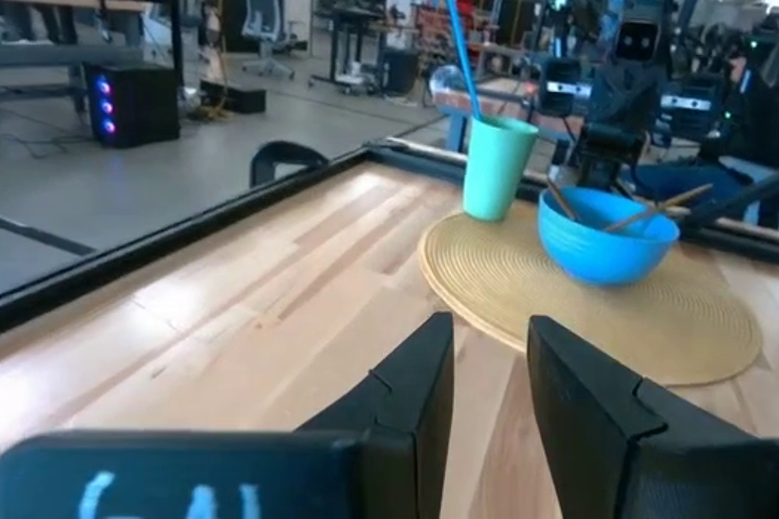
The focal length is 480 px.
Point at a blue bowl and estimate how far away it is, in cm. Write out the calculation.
Position in the image: (609, 242)
Opposite edges: (538, 219), (663, 257)
Size in pixels = sqrt((663 - 538)**2 + (257 - 219)**2) = 131 px
True size ~ 13.2 cm
Distance from the camera = focal length * true size / size in pixels = 480 * 13.2 / 131 = 48.4 cm
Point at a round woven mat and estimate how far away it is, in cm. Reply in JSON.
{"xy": [690, 334], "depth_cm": 46.5}
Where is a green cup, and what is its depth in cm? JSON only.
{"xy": [497, 168], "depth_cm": 60.3}
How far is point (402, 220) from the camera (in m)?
0.609
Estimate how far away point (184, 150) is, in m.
3.406
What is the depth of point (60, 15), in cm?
319.6
